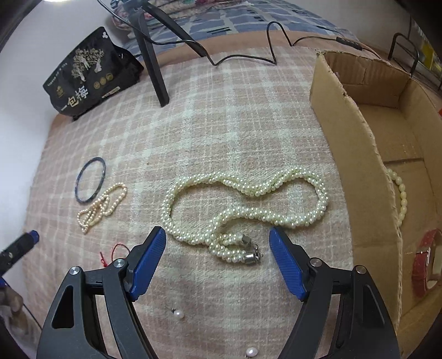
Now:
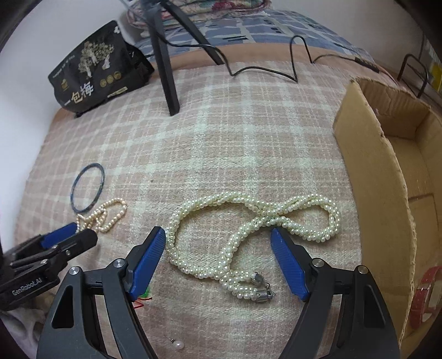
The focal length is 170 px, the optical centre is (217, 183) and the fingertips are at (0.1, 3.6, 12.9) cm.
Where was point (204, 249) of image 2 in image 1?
[195, 216]
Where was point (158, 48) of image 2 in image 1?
[144, 48]
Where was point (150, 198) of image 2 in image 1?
[147, 178]
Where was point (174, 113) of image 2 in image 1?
[165, 104]
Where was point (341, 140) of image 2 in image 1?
[317, 111]
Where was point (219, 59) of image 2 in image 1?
[202, 51]
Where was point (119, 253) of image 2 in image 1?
[122, 232]
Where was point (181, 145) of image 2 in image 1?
[171, 130]
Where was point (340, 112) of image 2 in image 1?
[313, 85]
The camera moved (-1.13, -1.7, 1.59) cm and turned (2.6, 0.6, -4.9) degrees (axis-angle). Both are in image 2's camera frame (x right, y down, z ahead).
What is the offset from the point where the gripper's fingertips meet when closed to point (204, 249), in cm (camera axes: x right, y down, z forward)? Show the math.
Match in image 1: (195, 216)
Lens distortion: too large to triangulate
Estimated depth ~ 11.6 cm
Right of the camera ~ -1.0 cm
Down from the camera ~ 4.8 cm
From the fingertips = (right, down, depth) - fingertips = (-1.0, 4.8, 11.6) - (0.1, 3.6, 12.9) = (-1.1, 1.2, -1.3) cm
Would the fingertips close on that exact spot? yes
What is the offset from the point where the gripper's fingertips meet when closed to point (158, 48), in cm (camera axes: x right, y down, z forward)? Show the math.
Match in image 1: (144, 48)
Lens distortion: too large to triangulate
Estimated depth ~ 14.5 cm
Right of the camera ~ -7.0 cm
Down from the camera ~ -16.0 cm
From the fingertips = (right, down, depth) - fingertips = (-7.0, -16.0, 14.5) - (0.1, 3.6, 12.9) = (-7.1, -19.6, 1.6) cm
Would the fingertips close on that exact spot? no
